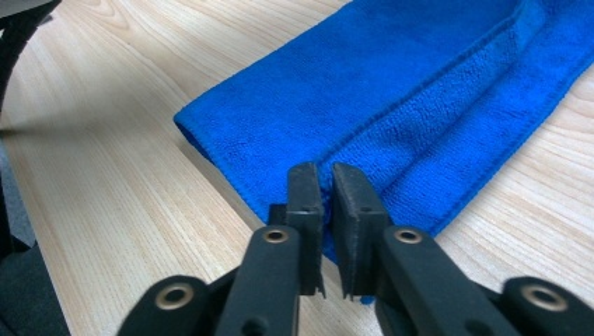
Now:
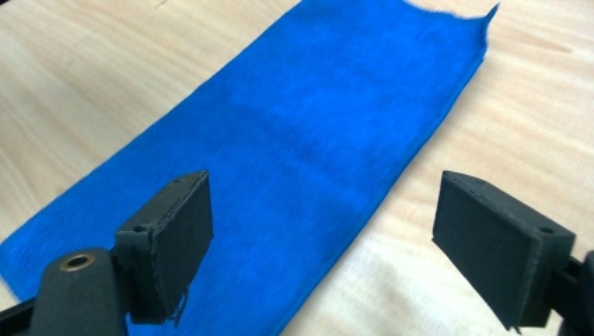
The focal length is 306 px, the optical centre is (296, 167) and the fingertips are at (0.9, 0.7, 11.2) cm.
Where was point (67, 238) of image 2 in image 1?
[238, 109]
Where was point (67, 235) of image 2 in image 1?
[238, 108]
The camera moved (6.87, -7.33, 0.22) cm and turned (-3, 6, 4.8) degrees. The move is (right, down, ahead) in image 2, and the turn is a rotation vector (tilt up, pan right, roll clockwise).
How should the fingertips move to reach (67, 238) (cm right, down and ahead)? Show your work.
Match in image 1: (238, 109)
Lens distortion: small
Without the rotation = (238, 109) rotated by (3, -6, -4.8) degrees = (198, 97)
Disparity in y = 97 - 238 = -141 px
Pixels from centre = 97 - 167 = -70 px
Depth = (focal length · move down - pixels from centre · move ahead) / disparity = (306 · (-7.33) - (-70) · 0.22) / (-141) = (-2242.98 - (-15.4)) / (-141) = -2227.58 / (-141) = 15.8 cm
Right of the camera ≈ -12.0 cm
Down from the camera ≈ 3.7 cm
From the fingertips = (right, down, depth) - fingertips = (-12.0, 3.7, 15.8) - (0.9, 0.7, 11.2) = (-12.9, 3.0, 4.6) cm
Between the fingers? no
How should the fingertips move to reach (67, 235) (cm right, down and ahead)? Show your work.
Match in image 1: (238, 108)
Lens distortion: small
Without the rotation = (238, 108) rotated by (3, -6, -4.8) degrees = (197, 96)
Disparity in y = 96 - 235 = -139 px
Pixels from centre = 96 - 167 = -71 px
Depth = (focal length · move down - pixels from centre · move ahead) / disparity = (306 · (-7.33) - (-71) · 0.22) / (-139) = (-2242.98 - (-15.62)) / (-139) = -2227.36 / (-139) = 16.0 cm
Right of the camera = (x - centre x) · depth / focal length = (67 - 296) · 16.0 / 306 = -12.0 cm
Down from the camera = (y - centre y) · depth / focal length = (235 - 167) · 16.0 / 306 = 3.6 cm
From the fingertips = (right, down, depth) - fingertips = (-12.0, 3.6, 16.0) - (0.9, 0.7, 11.2) = (-12.9, 2.9, 4.8) cm
Between the fingers? no
